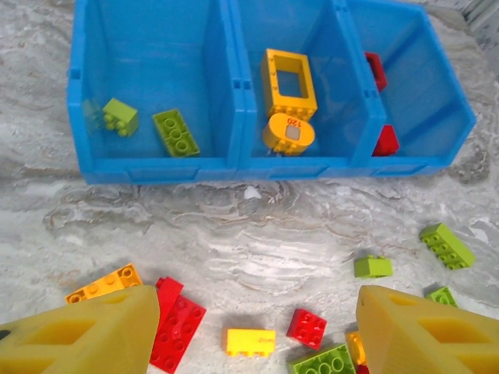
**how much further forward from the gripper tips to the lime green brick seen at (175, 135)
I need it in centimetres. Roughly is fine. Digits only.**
28

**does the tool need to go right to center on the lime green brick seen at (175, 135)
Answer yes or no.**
No

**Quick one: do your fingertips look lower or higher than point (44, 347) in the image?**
Higher

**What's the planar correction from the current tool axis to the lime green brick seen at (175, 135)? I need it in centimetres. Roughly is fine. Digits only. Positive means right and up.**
-10, -3

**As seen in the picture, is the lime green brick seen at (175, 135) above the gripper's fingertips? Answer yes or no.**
Yes

